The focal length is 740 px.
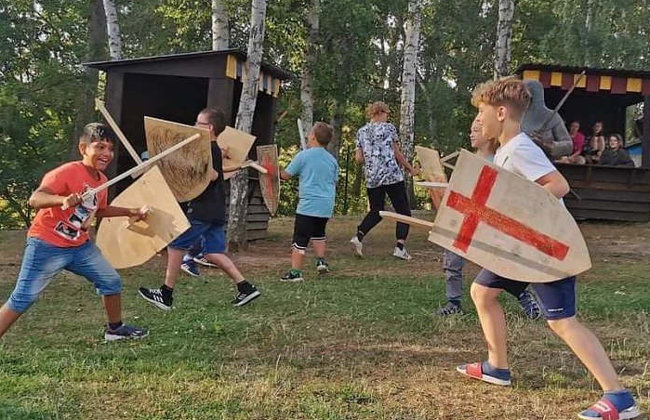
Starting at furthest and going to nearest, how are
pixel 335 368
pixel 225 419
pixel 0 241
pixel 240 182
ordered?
pixel 0 241
pixel 240 182
pixel 335 368
pixel 225 419

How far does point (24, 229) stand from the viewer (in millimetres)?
14205

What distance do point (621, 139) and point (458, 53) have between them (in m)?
17.0

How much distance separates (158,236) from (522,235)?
253 cm

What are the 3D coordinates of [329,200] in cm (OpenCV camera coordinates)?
(5, -10, 757)

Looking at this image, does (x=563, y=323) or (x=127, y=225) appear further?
(x=127, y=225)

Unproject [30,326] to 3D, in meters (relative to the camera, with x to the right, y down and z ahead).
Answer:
(-2.11, 0.83, 5.28)

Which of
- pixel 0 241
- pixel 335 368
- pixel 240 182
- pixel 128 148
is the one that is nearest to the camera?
pixel 335 368

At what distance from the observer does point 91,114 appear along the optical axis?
855 inches

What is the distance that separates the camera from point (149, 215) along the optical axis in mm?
4991

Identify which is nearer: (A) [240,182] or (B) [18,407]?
(B) [18,407]

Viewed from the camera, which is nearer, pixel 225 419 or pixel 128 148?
pixel 225 419

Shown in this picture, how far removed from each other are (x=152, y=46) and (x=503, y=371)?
21588mm

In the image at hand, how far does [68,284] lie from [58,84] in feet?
55.7

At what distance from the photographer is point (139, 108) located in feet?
41.2

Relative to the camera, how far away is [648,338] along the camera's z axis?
5011 mm

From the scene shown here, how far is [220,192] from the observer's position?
6.26m

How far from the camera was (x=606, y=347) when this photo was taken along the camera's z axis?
4.79m

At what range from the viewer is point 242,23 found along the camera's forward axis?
15192mm

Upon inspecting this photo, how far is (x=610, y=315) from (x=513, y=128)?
8.81 feet

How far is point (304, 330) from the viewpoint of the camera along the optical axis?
17.0 ft

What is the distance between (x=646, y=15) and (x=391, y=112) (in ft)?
38.8

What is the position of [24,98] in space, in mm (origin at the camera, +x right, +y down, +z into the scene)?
(-9073, -3383, 22443)
